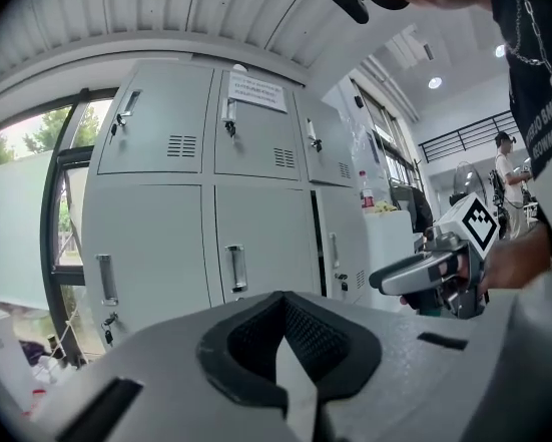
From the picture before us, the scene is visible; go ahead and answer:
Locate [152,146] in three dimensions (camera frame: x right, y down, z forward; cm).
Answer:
(-30.0, -17.9, 28.8)

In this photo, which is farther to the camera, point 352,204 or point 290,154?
point 352,204

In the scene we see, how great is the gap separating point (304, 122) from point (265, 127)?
0.579ft

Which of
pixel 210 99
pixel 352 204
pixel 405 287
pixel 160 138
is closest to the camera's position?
pixel 405 287

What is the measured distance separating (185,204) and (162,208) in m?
0.052

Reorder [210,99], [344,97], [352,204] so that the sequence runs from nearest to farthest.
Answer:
1. [210,99]
2. [352,204]
3. [344,97]

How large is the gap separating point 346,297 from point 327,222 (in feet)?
0.917

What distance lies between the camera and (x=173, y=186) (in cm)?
30.6

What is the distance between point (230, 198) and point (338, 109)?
1894mm

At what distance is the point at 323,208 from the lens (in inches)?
18.00

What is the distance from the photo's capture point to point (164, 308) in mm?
263

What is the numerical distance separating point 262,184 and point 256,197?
0.043 meters

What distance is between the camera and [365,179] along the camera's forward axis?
0.703m

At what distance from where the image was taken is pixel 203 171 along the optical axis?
34.1 centimetres

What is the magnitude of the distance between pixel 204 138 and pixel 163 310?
0.423 meters

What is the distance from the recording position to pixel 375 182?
0.862m

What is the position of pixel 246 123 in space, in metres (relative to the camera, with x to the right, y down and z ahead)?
(-0.090, -0.296, 0.411)

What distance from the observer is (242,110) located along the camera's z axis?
40.9 centimetres

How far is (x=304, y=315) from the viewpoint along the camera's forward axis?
0.081m

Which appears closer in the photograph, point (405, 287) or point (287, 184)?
point (405, 287)

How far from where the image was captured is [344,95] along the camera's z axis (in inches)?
64.82

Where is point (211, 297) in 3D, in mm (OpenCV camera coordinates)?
(-147, 175, 313)

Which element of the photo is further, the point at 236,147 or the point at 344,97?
the point at 344,97
